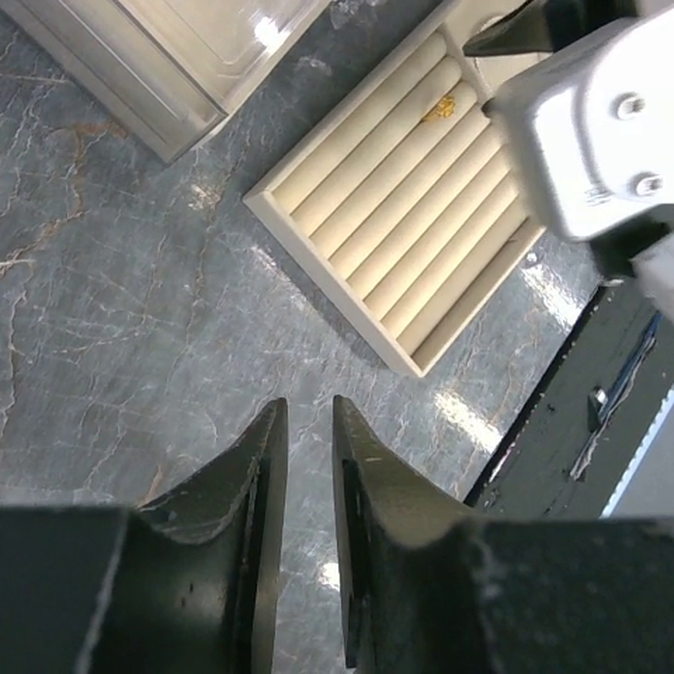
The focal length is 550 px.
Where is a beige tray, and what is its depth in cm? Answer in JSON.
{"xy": [395, 204], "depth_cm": 30.1}
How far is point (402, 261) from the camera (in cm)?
30.6
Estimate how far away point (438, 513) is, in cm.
7.6
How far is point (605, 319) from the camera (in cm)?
40.0
